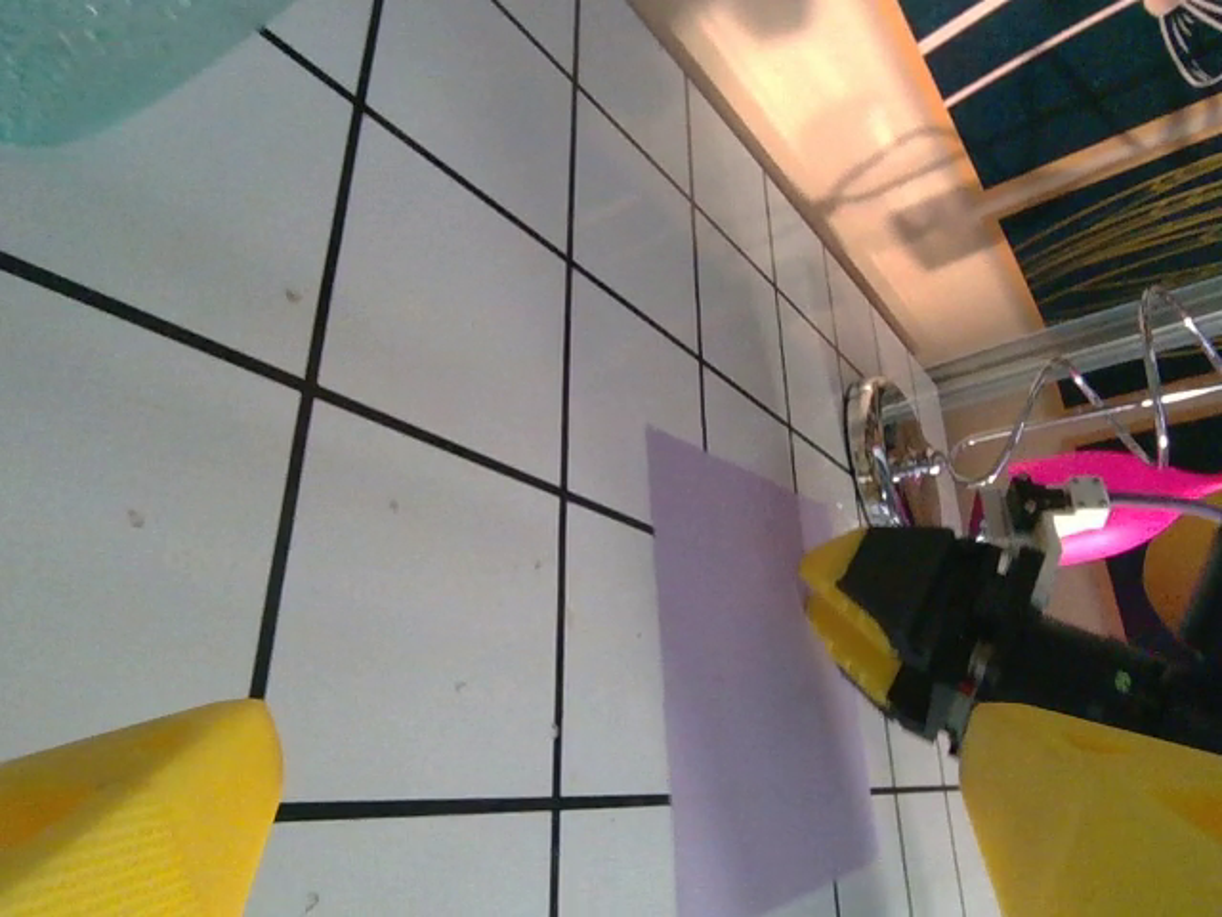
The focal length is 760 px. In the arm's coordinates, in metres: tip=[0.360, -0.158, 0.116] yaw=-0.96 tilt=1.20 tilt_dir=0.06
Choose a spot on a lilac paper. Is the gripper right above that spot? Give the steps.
Lilac paper: pixel (770, 791)
Spot straight below the gripper: (194, 769)
Gap right in the picture ~ 0.250 m
Gap up in the picture ~ 0.005 m (measured parallel to the ground, though from here the point appears below the landing spot)
Picture right, in the arm's axes = (cos(yaw), sin(yaw)) = (cos(-0.96), sin(-0.96)) = (0.574, -0.819)
Picture up, in the arm's axes = (-sin(yaw), cos(yaw)) = (0.819, 0.574)
Move = gap right * picture right + gap up * picture up = 0.250 * (0.574, -0.819) + 0.005 * (0.819, 0.574) = (0.148, -0.202) m
Target = tip + move = (0.360, -0.158) + (0.148, -0.202) = (0.508, -0.360) m
Length of the move = sqrt(0.148**2 + (-0.202)**2) = 0.250 m
Lined up (within 0.02 m)? 0.250 >= 0.02, so no
